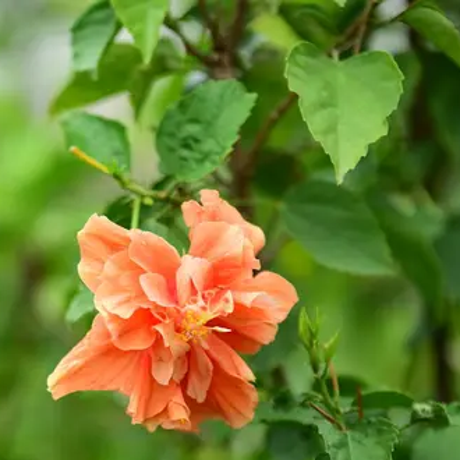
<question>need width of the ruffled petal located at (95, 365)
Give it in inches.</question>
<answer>Around 1.1 in</answer>
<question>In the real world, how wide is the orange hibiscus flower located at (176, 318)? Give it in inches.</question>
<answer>Around 3.6 in</answer>
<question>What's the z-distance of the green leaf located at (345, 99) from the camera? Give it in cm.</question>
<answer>Around 63.2 cm</answer>
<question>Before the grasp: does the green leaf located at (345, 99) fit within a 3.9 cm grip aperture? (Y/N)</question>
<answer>N</answer>
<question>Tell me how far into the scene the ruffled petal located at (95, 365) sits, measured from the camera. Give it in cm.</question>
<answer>Around 61.4 cm</answer>
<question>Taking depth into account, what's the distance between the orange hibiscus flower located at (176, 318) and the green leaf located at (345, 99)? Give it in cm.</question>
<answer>Around 12.2 cm</answer>
